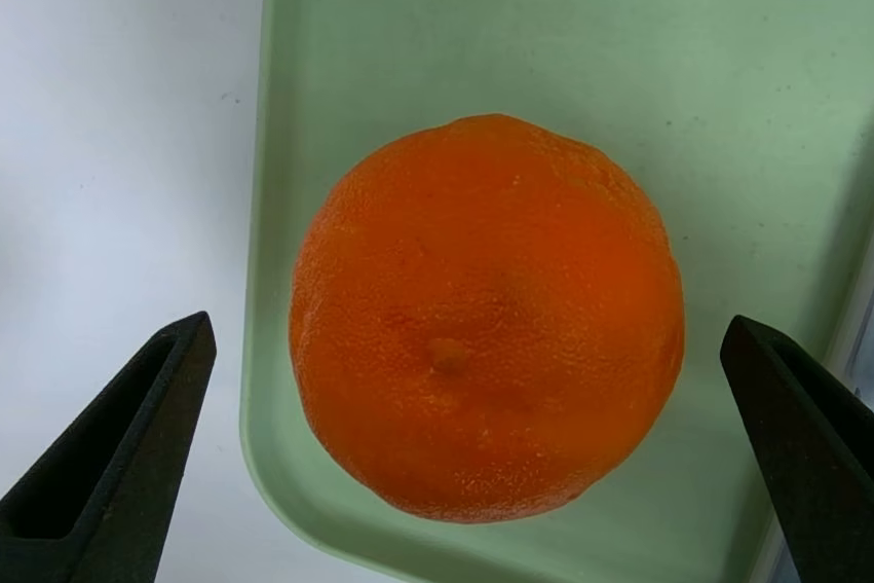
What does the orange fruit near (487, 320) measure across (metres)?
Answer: Looks like 0.064 m.
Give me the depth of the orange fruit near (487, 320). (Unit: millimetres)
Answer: Estimated at 94 mm.
